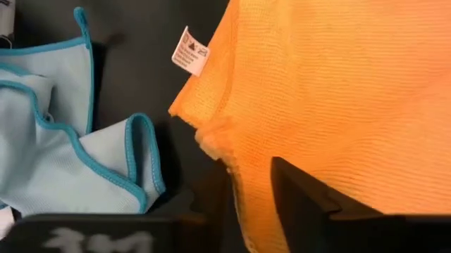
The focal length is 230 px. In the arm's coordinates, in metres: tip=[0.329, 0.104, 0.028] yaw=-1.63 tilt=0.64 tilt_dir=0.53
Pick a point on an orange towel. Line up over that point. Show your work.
Orange towel: at (320, 91)
Spot straight below the gripper: (255, 166)
Gap right in the image: about 0.035 m
Gap up in the image: about 0.040 m
Image right, in the arm's axes = (cos(yaw), sin(yaw)) = (cos(-1.63), sin(-1.63)) = (-0.059, -0.998)
Image up, in the arm's axes = (-sin(yaw), cos(yaw)) = (0.998, -0.059)
Move = gap right * image right + gap up * image up = 0.035 * (-0.059, -0.998) + 0.040 * (0.998, -0.059) = (0.038, -0.037) m
Target = tip + move = (0.329, 0.104) + (0.038, -0.037) = (0.367, 0.067) m
Distance to move = sqrt(0.038^2 + (-0.037)^2) = 0.053 m
Lined up to begin with (within 0.02 m)? 0.053 >= 0.02, so no
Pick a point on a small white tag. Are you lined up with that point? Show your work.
Small white tag: at (192, 53)
Spot straight below the gripper: (255, 166)
Gap right in the image: about -0.039 m
Gap up in the image: about 0.071 m
Image right, in the arm's axes = (cos(yaw), sin(yaw)) = (cos(-1.63), sin(-1.63)) = (-0.059, -0.998)
Image up, in the arm's axes = (-sin(yaw), cos(yaw)) = (0.998, -0.059)
Move = gap right * image right + gap up * image up = -0.039 * (-0.059, -0.998) + 0.071 * (0.998, -0.059) = (0.073, 0.035) m
Target = tip + move = (0.329, 0.104) + (0.073, 0.035) = (0.402, 0.139) m
Distance to move = sqrt(0.073^2 + 0.035^2) = 0.081 m
Lined up (within 0.02 m)? 0.081 >= 0.02, so no
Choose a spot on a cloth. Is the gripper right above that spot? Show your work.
Cloth: at (75, 171)
Spot straight below the gripper: (255, 166)
Gap right in the image: about -0.130 m
Gap up in the image: about -0.004 m
Image right, in the arm's axes = (cos(yaw), sin(yaw)) = (cos(-1.63), sin(-1.63)) = (-0.059, -0.998)
Image up, in the arm's axes = (-sin(yaw), cos(yaw)) = (0.998, -0.059)
Move = gap right * image right + gap up * image up = -0.130 * (-0.059, -0.998) + (-0.004) * (0.998, -0.059) = (0.004, 0.130) m
Target = tip + move = (0.329, 0.104) + (0.004, 0.130) = (0.333, 0.234) m
Distance to move = sqrt(0.004^2 + 0.130^2) = 0.130 m
Lined up (within 0.02 m)? 0.130 >= 0.02, so no
